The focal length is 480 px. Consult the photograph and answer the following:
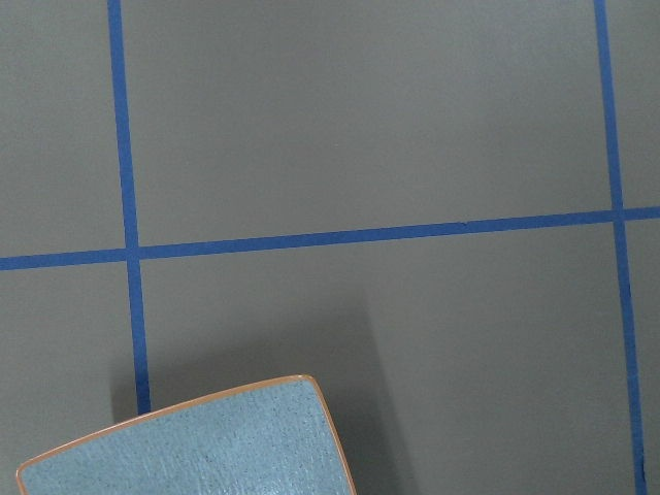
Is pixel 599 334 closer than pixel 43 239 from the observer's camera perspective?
No

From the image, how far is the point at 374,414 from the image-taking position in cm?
39.3

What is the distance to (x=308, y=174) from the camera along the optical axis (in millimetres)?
390

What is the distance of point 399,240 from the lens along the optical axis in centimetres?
39.5

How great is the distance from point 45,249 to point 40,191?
0.149 feet

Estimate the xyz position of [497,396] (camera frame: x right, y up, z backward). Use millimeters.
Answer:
(140, -123, -400)

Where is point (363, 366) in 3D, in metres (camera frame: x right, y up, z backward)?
(0.027, -0.096, -0.392)

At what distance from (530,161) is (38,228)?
402mm

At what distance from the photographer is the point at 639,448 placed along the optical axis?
1.338 feet

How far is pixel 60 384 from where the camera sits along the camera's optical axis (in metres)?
0.38

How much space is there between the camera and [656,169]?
411 millimetres

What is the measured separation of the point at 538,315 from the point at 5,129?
0.46 m

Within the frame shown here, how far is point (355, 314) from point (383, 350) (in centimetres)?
3.8

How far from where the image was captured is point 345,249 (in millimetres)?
392

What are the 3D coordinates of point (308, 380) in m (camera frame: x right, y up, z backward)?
(-0.014, -0.088, -0.324)

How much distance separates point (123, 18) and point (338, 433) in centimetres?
37.7

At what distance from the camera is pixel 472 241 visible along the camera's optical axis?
0.40 metres

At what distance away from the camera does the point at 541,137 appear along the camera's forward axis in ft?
1.33

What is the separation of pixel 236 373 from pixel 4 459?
7.50 inches
